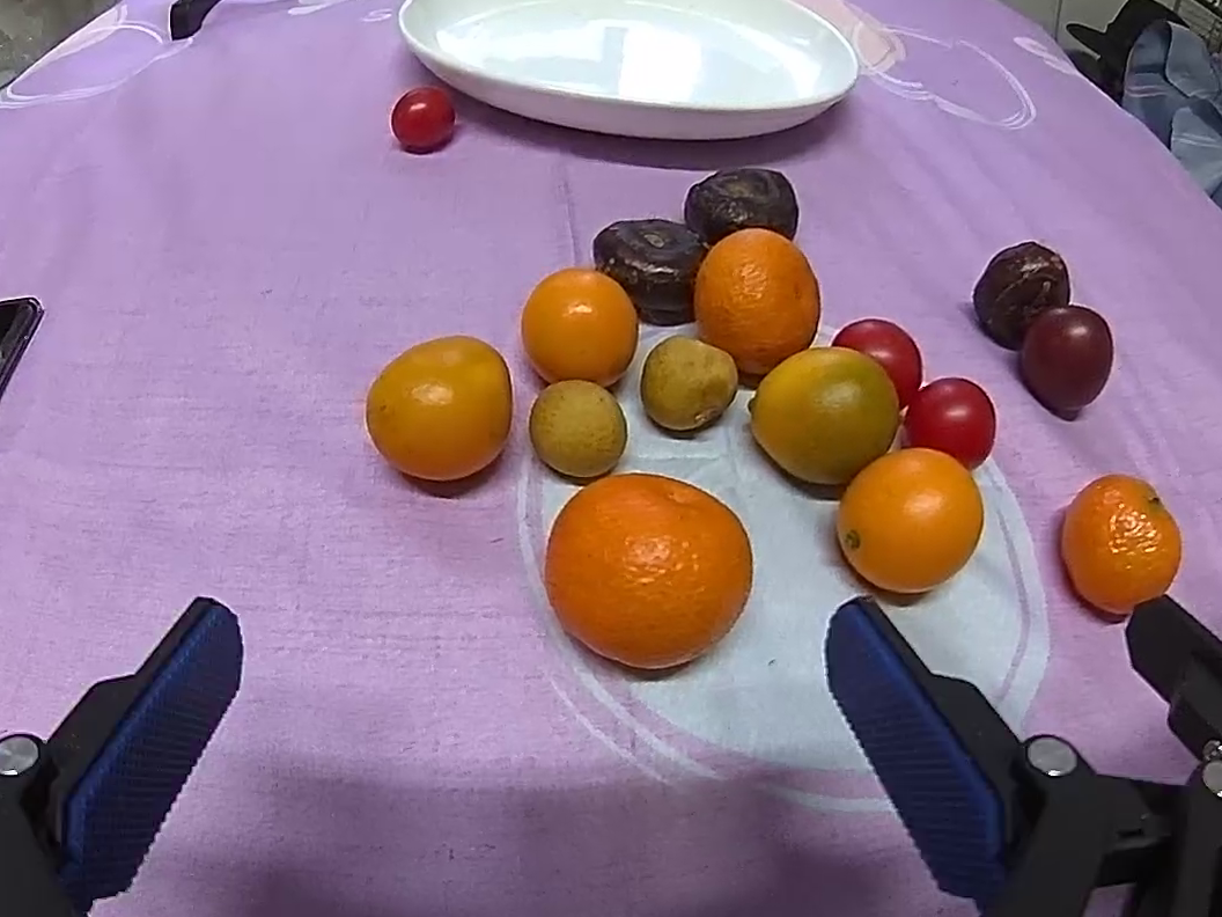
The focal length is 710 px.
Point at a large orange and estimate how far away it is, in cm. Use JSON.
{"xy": [647, 570], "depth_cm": 13.8}
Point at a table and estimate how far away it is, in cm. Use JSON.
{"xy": [196, 249], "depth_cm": 25.8}
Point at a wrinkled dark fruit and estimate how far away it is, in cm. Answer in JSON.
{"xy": [1020, 292], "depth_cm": 21.6}
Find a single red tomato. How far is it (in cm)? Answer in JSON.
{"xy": [424, 118], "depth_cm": 29.6}
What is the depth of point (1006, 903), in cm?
4.2
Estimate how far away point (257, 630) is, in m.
0.162
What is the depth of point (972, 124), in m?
0.348
